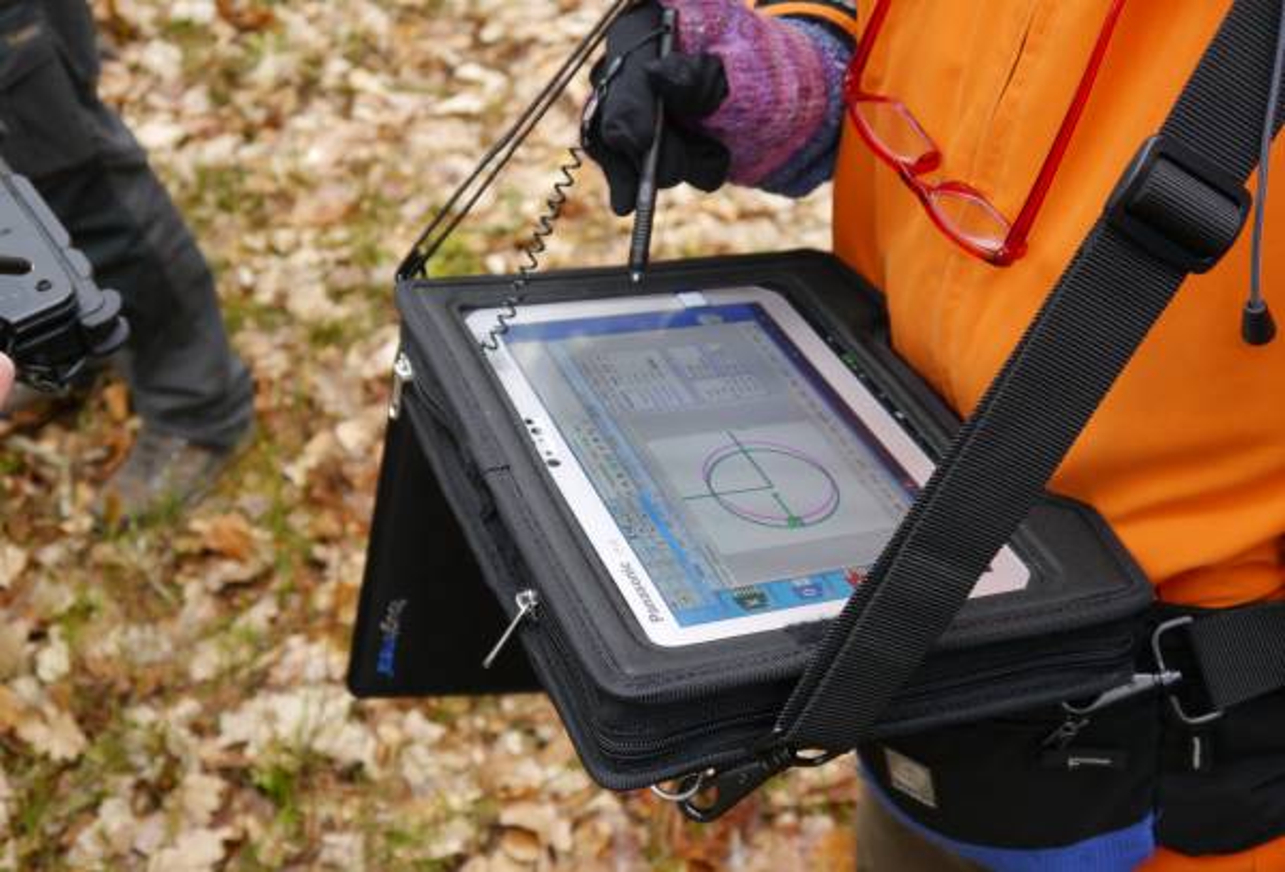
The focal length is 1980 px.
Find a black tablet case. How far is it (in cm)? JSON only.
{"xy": [581, 618], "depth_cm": 81.4}
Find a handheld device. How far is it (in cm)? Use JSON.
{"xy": [714, 455], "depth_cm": 90.6}
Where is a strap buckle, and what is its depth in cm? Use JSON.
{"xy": [1178, 204], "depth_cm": 71.0}
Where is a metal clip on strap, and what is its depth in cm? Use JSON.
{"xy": [739, 783], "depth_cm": 85.2}
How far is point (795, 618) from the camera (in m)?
0.832
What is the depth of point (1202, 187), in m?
0.712
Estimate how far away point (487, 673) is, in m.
1.135
